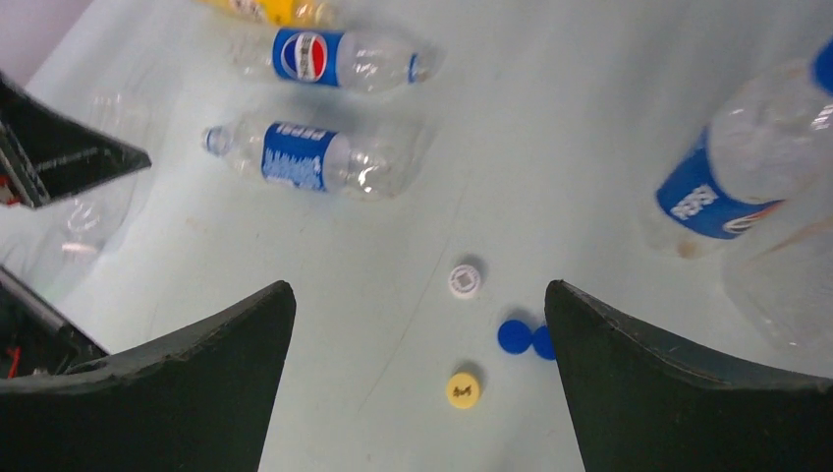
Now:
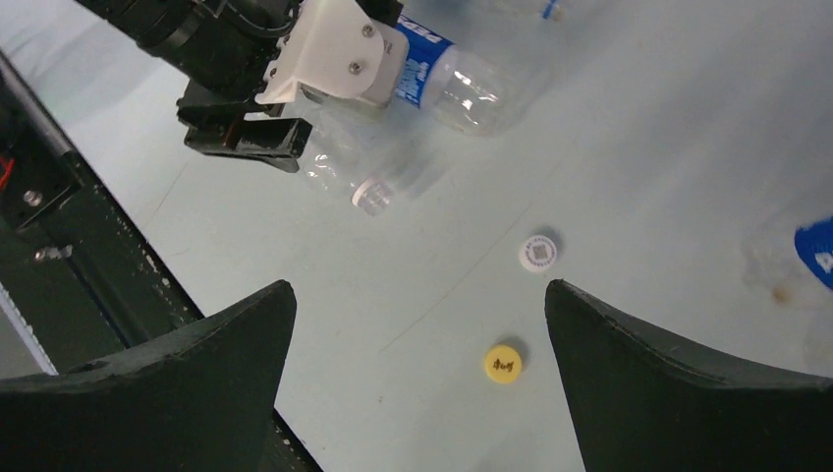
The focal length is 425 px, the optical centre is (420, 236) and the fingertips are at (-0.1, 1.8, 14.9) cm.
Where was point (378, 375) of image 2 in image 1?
[361, 434]
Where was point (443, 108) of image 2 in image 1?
[350, 186]
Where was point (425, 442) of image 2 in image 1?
out of view
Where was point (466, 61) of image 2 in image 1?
[356, 143]
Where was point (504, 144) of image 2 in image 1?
[410, 197]
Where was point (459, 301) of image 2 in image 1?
[411, 345]
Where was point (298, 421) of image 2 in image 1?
out of view
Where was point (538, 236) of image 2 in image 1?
[459, 266]
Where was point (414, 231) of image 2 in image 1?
[356, 296]
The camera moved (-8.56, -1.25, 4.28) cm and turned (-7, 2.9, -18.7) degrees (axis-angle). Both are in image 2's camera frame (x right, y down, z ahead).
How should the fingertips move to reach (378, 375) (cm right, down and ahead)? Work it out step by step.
Same point in image 1: (361, 434)
Lens distortion: small
With the camera's turn undone = (361, 434) rotated by (7, -2.9, 18.7) degrees = (292, 345)
Parallax in x = 292 - 378 = -86 px
Pixels from centre = 292 - 420 = -128 px
Depth = (focal length * move right - pixels from centre * move ahead) / parallax = (425 * (-8.56) - (-128) * 4.28) / (-86) = (-3638 - (-547.84)) / (-86) = -3090.16 / (-86) = 35.9 cm
Right of the camera = (x - centre x) * depth / focal length = (378 - 420) * 35.9 / 425 = -3.5 cm
Down from the camera = (y - centre y) * depth / focal length = (375 - 236) * 35.9 / 425 = 11.7 cm
From the fingertips = (right, down, depth) - fingertips = (-3.5, 11.7, 35.9) - (-0.1, 1.8, 14.9) = (-3.4, 9.9, 21.0) cm
Is that point where the fingertips would close? no
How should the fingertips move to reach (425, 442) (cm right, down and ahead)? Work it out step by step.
Same point in image 1: out of view, so can't triangulate
Depth by eye: about 33.8 cm
Right of the camera: about 0.5 cm
Down from the camera: about 16.5 cm
From the fingertips = (right, down, depth) - fingertips = (0.5, 16.5, 33.8) - (-0.1, 1.8, 14.9) = (0.6, 14.7, 18.9) cm
Is that point where the fingertips would close? no
